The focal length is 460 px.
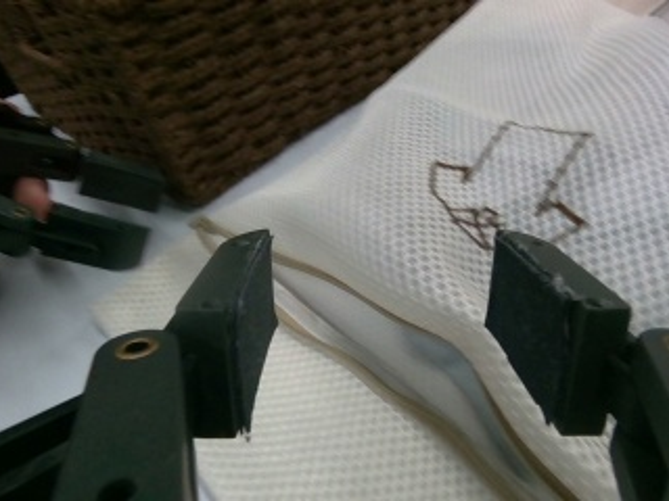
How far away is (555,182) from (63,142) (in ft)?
0.742

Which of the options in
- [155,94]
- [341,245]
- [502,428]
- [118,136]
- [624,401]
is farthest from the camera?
[118,136]

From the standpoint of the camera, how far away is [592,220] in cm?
15.9

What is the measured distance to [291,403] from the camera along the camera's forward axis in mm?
182

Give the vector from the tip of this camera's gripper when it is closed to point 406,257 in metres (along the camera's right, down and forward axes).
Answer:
(0.013, -0.004, 0.062)

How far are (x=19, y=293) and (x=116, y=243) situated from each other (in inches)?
3.15

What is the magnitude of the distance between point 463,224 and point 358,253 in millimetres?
43

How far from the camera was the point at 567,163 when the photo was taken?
0.176 m

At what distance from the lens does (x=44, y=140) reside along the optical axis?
22.4 cm

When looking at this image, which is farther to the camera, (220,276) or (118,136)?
(118,136)

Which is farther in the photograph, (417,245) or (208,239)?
(208,239)

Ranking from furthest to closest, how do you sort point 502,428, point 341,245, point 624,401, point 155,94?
1. point 155,94
2. point 341,245
3. point 502,428
4. point 624,401

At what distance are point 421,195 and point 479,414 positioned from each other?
0.293ft

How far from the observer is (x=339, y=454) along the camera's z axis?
0.541 ft

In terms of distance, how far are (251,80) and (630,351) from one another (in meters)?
0.245

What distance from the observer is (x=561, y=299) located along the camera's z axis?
0.074m

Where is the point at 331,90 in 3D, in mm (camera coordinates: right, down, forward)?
(-2, -108, 307)

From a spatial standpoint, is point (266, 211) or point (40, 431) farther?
point (266, 211)

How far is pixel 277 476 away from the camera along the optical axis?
0.538 ft

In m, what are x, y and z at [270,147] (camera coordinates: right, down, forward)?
(-0.040, -0.066, 0.294)

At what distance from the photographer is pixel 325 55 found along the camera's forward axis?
0.292m

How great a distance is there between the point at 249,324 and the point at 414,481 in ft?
0.345

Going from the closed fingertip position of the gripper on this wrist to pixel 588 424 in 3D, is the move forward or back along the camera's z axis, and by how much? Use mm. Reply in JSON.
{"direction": "back", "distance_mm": 36}

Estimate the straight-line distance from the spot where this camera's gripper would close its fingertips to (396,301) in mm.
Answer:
64

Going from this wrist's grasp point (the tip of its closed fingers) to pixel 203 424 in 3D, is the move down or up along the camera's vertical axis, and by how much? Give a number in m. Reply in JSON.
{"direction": "down", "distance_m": 0.023}

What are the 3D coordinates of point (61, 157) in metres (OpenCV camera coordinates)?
(-0.131, -0.045, 0.224)

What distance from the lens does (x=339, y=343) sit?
194 millimetres
